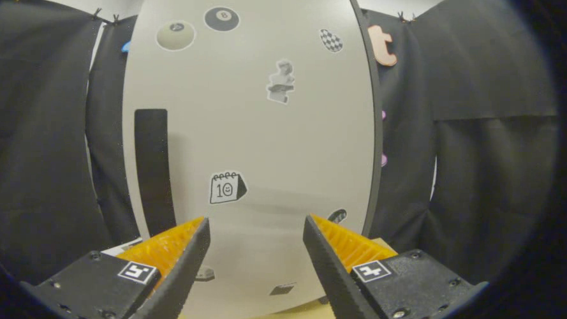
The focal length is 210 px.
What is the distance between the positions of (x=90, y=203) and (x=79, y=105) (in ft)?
1.928

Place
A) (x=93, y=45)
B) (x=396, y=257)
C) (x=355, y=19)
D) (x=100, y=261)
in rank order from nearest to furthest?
(x=100, y=261) → (x=396, y=257) → (x=355, y=19) → (x=93, y=45)

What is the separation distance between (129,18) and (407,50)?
5.313 ft

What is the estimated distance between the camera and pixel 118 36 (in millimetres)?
691

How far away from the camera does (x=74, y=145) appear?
2.019ft

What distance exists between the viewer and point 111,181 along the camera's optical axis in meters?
0.821

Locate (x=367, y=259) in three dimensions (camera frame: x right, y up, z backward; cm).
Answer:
(4.7, -6.2, -9.4)

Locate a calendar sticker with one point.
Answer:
(226, 188)

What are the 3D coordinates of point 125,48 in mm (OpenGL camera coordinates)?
(-835, 694, -734)

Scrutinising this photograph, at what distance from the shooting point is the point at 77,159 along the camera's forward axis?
0.637m

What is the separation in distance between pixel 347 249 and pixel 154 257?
109 millimetres

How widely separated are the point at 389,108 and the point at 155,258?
1.053 metres

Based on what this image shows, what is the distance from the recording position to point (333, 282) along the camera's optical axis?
0.089 m

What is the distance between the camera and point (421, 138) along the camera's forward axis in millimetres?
921

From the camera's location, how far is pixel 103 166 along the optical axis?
0.787 metres

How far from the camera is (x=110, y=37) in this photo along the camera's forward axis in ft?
2.207

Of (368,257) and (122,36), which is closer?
(368,257)

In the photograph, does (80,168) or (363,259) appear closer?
(363,259)

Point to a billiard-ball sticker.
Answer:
(222, 19)
